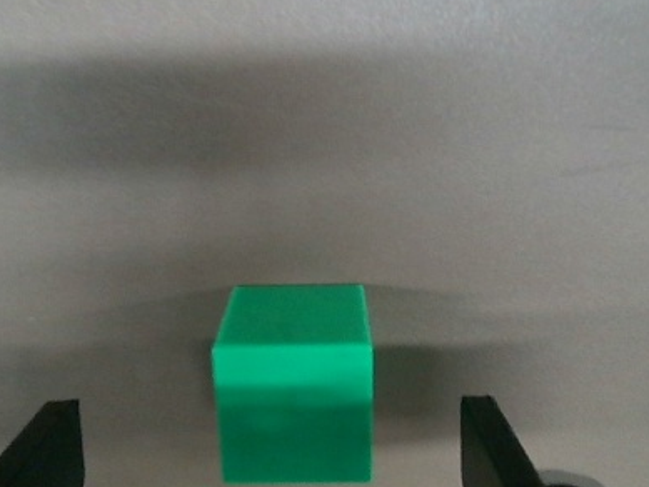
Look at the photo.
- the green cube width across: 0.034 metres.
